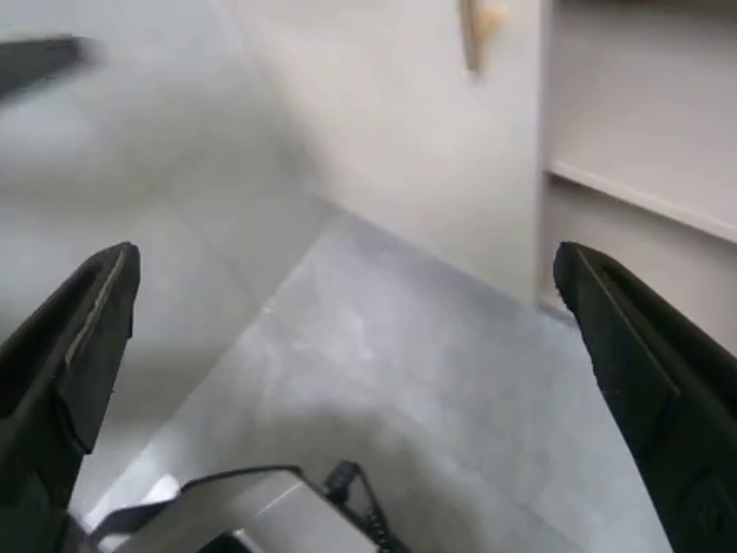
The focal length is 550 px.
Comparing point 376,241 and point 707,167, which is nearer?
point 707,167

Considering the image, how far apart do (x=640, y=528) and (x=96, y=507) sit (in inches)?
35.00

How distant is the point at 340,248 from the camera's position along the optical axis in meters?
1.037

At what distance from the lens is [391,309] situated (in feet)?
3.158

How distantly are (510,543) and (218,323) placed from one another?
569 millimetres

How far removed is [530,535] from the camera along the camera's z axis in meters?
0.770

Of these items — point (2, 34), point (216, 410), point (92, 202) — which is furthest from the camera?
point (216, 410)

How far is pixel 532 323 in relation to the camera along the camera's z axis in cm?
88.4

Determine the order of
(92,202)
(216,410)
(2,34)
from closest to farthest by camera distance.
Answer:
(2,34)
(92,202)
(216,410)

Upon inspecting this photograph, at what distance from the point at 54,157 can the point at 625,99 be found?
0.610 m

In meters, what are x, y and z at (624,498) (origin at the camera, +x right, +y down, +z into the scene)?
(0.325, 0.285, 0.737)

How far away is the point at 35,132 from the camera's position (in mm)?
556

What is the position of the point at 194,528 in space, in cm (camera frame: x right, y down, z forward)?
(-20.6, 30.0, 63.0)

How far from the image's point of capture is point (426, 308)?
94.5cm

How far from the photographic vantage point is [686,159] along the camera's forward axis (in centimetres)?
52.0

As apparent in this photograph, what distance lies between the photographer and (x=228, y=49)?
0.663m

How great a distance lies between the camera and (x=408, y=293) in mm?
964

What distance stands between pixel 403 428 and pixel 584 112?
53.7cm

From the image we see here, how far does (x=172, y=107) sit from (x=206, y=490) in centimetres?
48.5

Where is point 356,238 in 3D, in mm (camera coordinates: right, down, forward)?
(-24, -73, 1034)

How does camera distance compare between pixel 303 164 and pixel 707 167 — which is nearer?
pixel 707 167

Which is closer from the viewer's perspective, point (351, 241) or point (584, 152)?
point (584, 152)

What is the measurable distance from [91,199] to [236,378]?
0.463 metres
